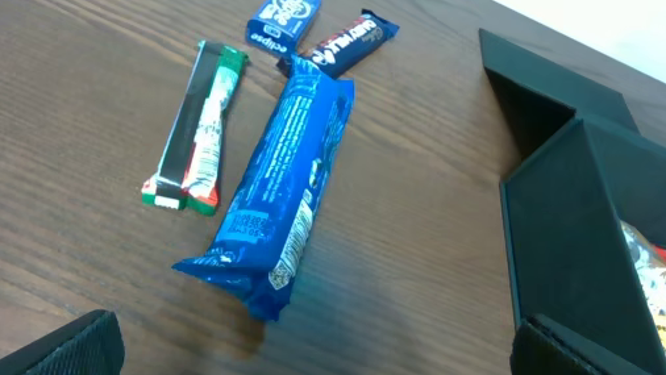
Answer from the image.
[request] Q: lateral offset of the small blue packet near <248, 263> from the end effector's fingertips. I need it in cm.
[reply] Left 2.8 centimeters
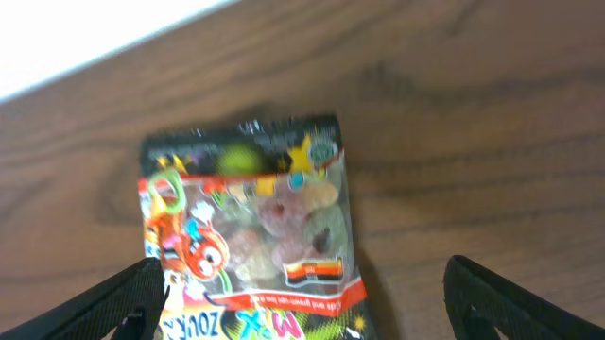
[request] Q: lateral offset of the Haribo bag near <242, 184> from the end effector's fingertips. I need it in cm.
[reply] Left 2.6 centimeters
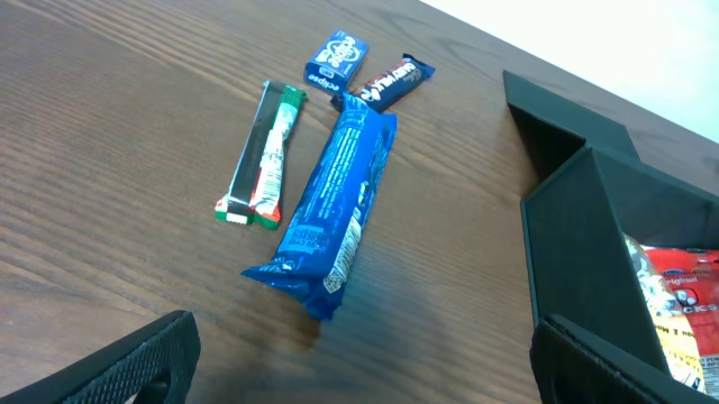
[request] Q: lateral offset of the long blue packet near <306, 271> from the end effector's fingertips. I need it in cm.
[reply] Left 2.8 centimeters
